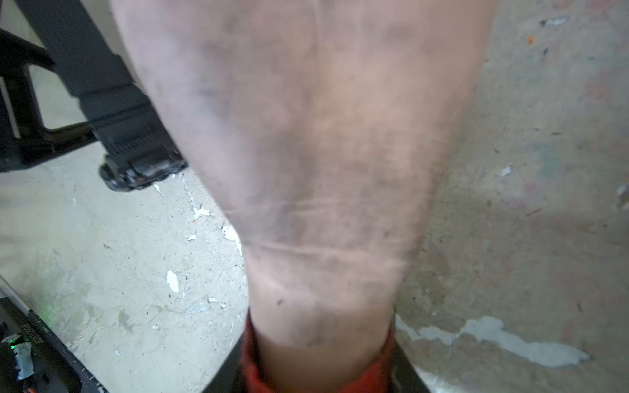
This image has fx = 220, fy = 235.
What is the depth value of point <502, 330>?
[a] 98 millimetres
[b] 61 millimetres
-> [a]
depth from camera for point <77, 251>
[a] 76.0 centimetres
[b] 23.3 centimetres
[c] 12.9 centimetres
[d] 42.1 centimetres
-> [b]
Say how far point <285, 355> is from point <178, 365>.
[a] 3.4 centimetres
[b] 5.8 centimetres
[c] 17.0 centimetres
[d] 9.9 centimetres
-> [c]
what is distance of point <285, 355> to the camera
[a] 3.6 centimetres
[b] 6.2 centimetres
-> [b]
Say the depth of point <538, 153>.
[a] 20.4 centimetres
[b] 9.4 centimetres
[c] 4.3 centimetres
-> [b]
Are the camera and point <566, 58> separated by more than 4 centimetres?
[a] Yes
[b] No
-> [a]
